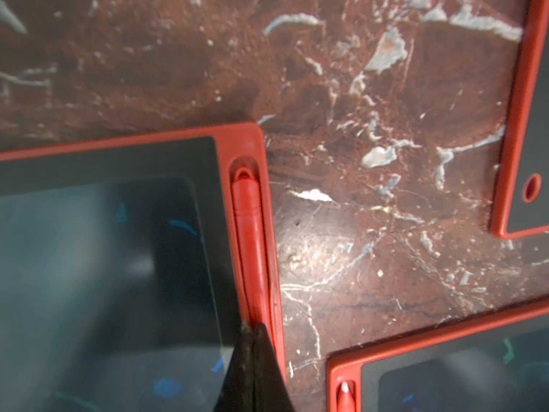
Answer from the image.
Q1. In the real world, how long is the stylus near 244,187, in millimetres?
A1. roughly 55mm

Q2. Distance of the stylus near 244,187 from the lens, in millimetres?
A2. roughly 79mm

